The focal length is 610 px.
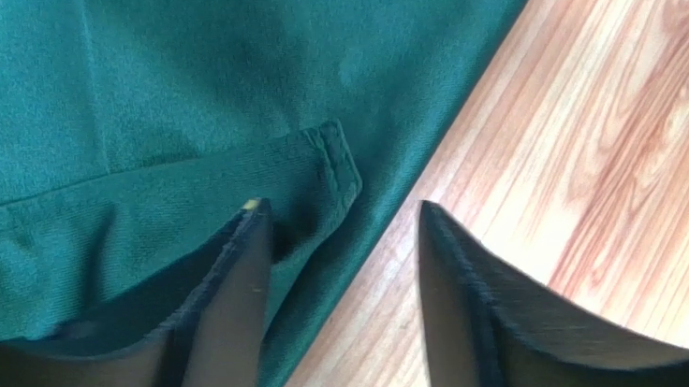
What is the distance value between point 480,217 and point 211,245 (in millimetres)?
107

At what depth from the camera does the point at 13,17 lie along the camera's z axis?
16.0cm

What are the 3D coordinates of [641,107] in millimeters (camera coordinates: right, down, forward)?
(106, -31, 214)

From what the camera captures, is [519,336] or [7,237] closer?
[519,336]

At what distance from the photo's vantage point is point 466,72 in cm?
19.4

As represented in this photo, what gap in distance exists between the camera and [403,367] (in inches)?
7.46

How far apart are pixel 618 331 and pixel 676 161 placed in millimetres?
165

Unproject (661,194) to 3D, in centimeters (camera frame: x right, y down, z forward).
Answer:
(11.3, 0.0, 21.5)

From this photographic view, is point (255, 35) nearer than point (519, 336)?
No

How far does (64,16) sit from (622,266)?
194 millimetres

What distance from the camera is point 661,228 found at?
21.5 cm

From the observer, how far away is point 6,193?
16.0cm

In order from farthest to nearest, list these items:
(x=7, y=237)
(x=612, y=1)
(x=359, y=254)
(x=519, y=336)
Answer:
(x=612, y=1) > (x=359, y=254) > (x=7, y=237) > (x=519, y=336)

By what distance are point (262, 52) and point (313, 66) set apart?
0.02 m

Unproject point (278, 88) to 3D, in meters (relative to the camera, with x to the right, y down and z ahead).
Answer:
(-0.020, -0.031, 0.178)

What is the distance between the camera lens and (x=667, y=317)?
215mm

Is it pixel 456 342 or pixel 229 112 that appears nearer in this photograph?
pixel 456 342

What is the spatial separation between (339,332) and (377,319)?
12mm

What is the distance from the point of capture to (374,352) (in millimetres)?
187

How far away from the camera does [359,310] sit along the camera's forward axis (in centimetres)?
18.6

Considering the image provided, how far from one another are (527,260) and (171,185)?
0.377ft

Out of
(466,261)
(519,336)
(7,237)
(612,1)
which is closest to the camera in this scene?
(519,336)

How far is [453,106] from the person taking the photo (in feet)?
0.63
